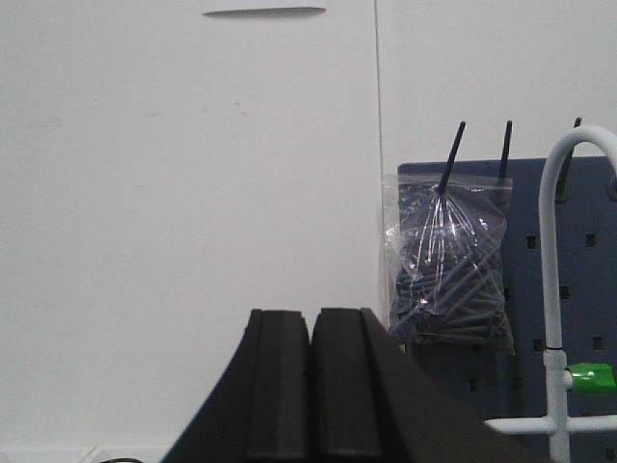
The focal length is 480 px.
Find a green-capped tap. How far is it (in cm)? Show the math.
Pixel: (592, 378)
Opposite edges: (591, 364), (591, 394)
Size in the image = 394 - 364 = 30 px
Physical size: about 3.5 cm
Depth = focal length * physical size / size in the image = 480 * 3.5 / 30 = 56.0 cm
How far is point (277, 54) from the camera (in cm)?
79.6
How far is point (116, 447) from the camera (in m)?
0.767
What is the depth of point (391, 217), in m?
0.760
